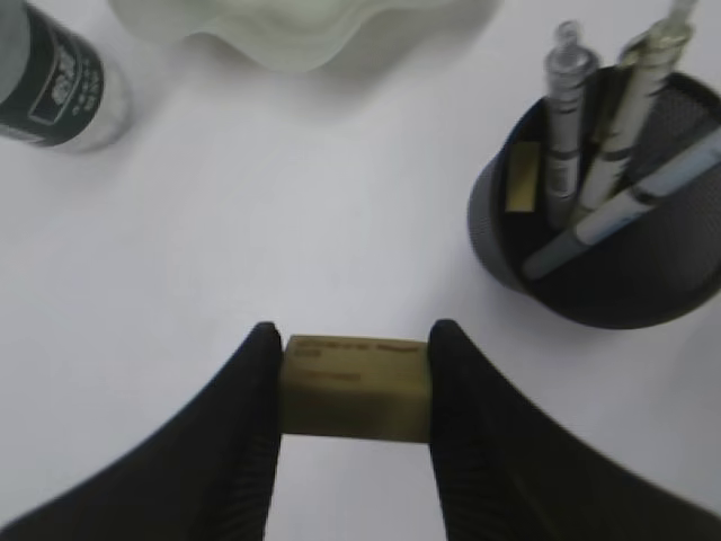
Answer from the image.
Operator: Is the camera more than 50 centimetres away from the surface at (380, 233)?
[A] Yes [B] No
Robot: B
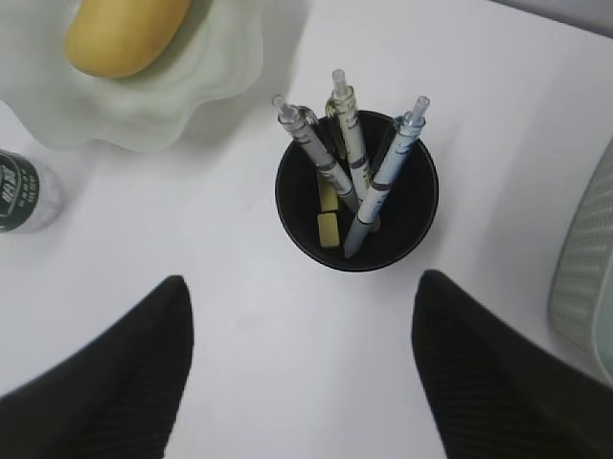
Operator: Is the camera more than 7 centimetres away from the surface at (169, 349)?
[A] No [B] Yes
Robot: B
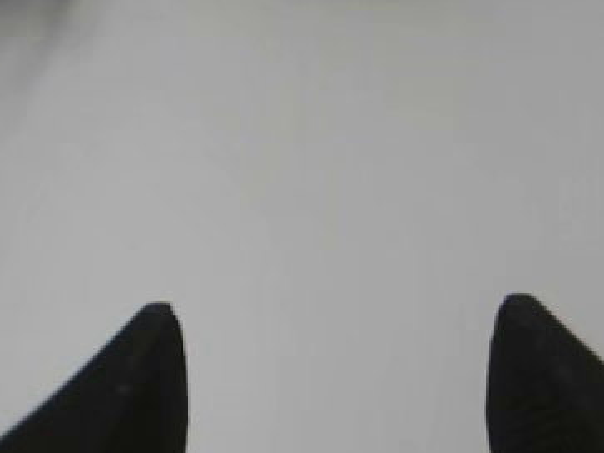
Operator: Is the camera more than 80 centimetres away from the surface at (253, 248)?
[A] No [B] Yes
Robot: A
